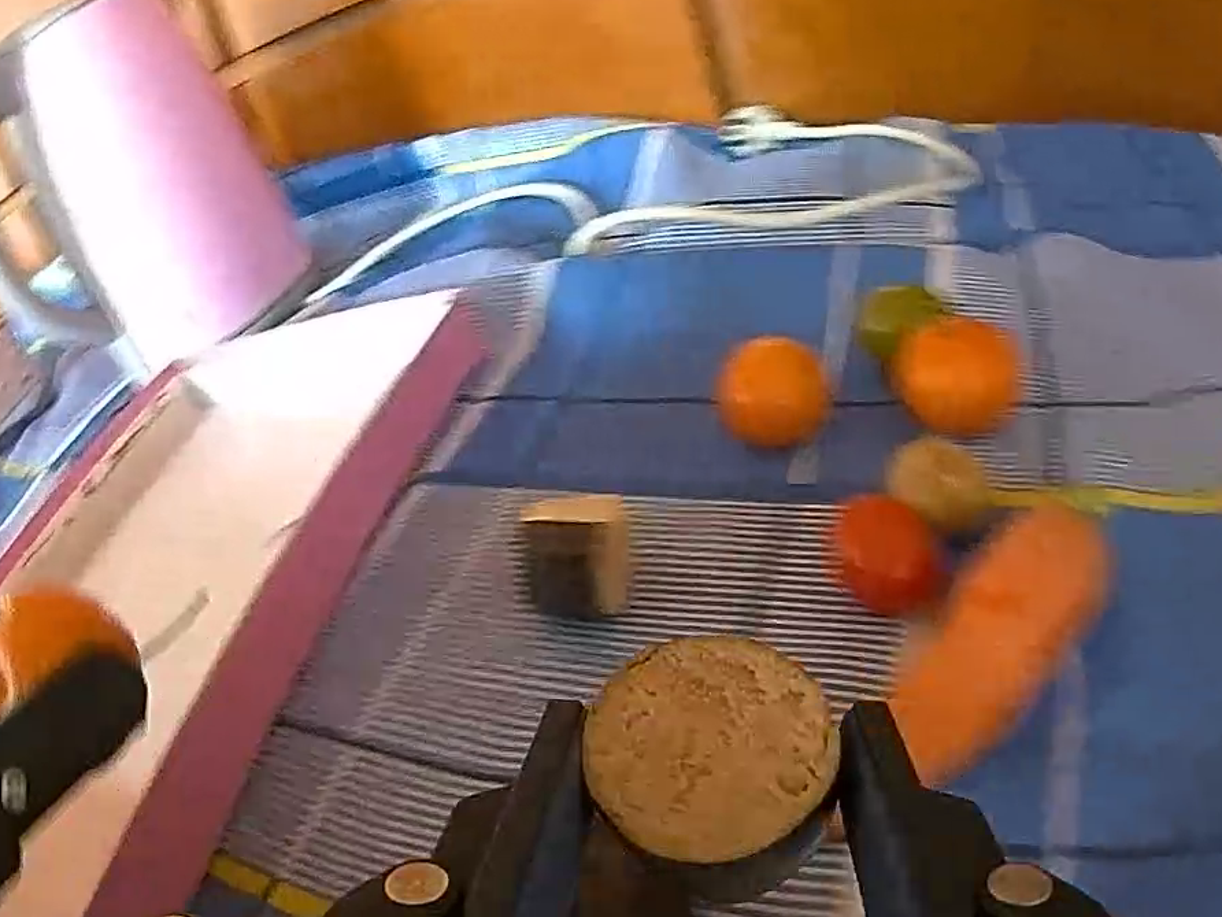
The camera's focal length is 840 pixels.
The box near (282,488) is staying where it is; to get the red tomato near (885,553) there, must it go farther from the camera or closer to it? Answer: farther
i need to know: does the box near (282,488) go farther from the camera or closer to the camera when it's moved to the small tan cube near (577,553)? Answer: closer
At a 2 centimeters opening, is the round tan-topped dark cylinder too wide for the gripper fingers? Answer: Yes.
